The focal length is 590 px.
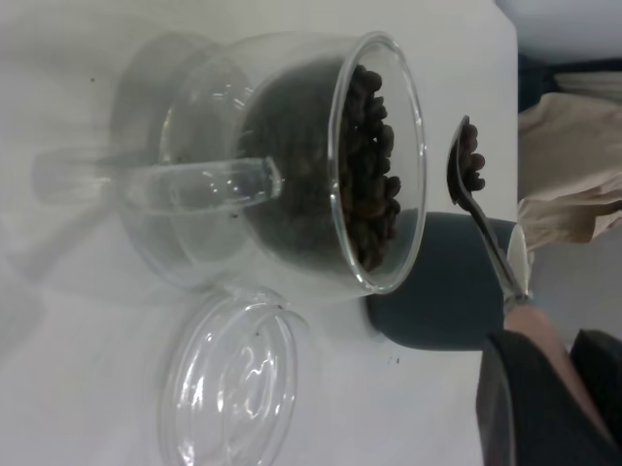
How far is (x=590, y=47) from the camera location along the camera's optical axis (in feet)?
3.002

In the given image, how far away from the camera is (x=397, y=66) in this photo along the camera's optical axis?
23.3 cm

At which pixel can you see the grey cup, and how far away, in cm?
[437, 301], 35.3 cm

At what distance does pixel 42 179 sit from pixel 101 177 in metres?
0.022

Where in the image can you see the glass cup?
[291, 164]

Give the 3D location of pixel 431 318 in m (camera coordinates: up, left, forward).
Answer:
(-0.048, -0.069, 0.359)

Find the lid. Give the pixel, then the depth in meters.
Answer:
(232, 382), 0.263 meters

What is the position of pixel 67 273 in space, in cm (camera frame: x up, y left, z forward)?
(-1.0, 7.9, 18.9)

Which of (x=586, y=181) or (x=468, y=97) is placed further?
(x=586, y=181)

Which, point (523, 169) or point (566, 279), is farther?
point (566, 279)

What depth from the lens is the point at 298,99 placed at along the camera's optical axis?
0.647ft

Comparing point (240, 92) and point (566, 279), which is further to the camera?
point (566, 279)

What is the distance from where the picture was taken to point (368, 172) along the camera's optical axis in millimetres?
219

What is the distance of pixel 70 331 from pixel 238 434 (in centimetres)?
10.7

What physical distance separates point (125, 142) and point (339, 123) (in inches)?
3.04

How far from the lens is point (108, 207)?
20.2 cm

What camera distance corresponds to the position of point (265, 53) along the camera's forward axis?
0.933ft

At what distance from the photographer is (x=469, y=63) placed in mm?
628

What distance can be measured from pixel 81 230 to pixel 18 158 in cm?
3.0

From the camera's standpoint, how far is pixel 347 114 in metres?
0.205

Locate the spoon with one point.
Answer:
(477, 211)
